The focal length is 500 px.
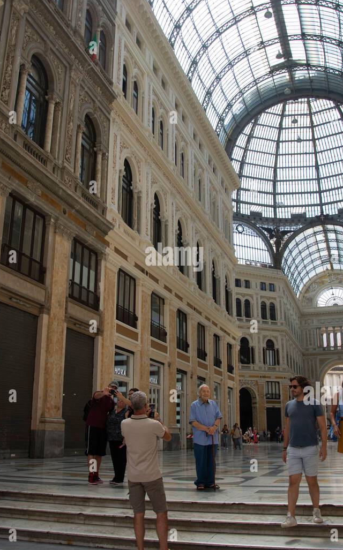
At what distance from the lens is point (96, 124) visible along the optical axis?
18.9 m

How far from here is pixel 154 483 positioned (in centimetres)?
449

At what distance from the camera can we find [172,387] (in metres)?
23.2

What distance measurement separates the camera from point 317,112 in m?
57.8

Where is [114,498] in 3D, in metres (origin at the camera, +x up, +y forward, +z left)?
(-2.81, 6.24, 0.72)

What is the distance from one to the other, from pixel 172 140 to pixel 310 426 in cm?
2337

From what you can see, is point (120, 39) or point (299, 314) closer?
point (120, 39)

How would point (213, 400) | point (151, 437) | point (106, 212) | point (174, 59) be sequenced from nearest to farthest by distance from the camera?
point (151, 437) → point (213, 400) → point (106, 212) → point (174, 59)

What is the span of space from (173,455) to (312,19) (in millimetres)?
37912

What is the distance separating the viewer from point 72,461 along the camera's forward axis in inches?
522

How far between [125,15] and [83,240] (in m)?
11.8

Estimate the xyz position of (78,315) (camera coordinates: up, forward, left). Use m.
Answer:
(-1.30, 16.14, 3.01)

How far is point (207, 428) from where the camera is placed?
287 inches

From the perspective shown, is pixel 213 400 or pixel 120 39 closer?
pixel 213 400

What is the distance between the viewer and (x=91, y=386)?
1680 centimetres

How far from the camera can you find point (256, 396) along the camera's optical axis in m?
52.4

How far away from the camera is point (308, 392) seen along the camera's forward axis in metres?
5.65

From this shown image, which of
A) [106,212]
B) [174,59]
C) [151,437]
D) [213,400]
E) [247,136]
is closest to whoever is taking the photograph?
[151,437]

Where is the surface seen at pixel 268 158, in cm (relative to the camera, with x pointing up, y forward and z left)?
(1394, 6002, -1168)

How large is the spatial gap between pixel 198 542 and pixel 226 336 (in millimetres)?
29998

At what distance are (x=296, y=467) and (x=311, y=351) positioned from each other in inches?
2798

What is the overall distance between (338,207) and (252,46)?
2462 cm
